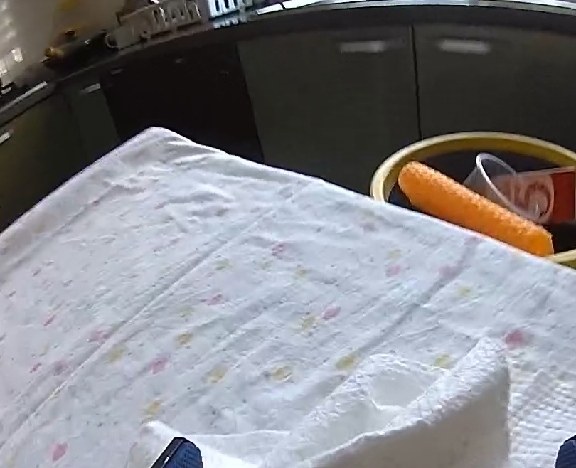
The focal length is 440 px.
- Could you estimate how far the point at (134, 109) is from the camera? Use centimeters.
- 123.6 cm
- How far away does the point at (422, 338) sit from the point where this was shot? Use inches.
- 7.2 in
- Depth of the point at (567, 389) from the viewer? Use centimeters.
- 14.0 cm
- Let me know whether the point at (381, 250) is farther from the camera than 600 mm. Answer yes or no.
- no
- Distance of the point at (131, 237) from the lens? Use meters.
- 0.326 m
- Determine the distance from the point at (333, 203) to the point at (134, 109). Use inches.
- 44.4 in
